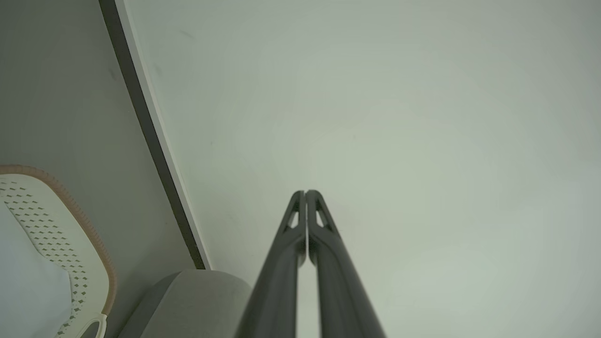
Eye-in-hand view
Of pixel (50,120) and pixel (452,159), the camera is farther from pixel (452,159).
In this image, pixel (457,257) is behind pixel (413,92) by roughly 28.7 centimeters.
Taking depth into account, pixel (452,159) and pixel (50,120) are 96.0 centimeters apart.
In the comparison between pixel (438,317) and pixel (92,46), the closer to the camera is pixel (92,46).
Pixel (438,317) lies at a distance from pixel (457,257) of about 42.6 centimeters.
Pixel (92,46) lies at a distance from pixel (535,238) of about 144.8 centimeters.
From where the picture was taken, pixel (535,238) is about 78.8 centimeters away.
